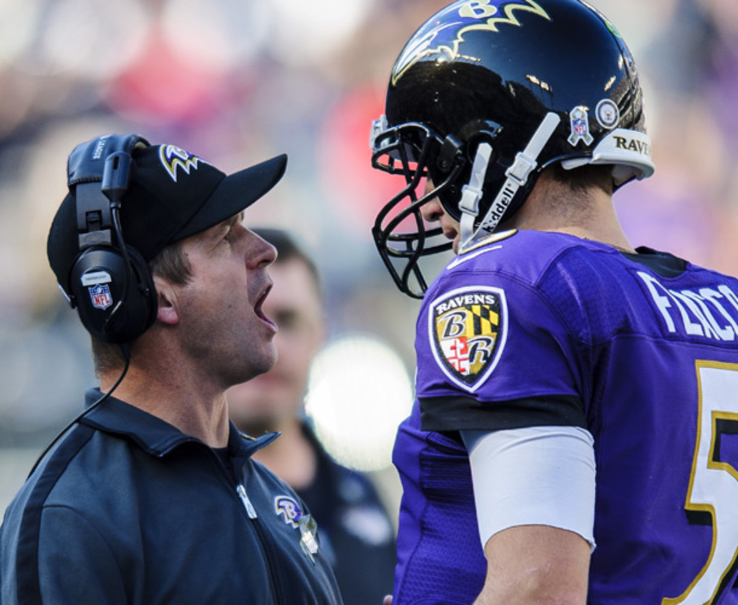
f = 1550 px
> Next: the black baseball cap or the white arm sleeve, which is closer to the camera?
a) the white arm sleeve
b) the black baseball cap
a
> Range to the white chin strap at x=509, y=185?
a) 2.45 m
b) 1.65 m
b
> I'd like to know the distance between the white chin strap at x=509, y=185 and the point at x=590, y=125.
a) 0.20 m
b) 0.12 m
b
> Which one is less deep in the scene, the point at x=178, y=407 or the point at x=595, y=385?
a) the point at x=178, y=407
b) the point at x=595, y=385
b
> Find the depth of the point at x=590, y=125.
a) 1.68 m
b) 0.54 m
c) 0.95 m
a
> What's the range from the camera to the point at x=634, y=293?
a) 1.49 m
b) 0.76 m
a
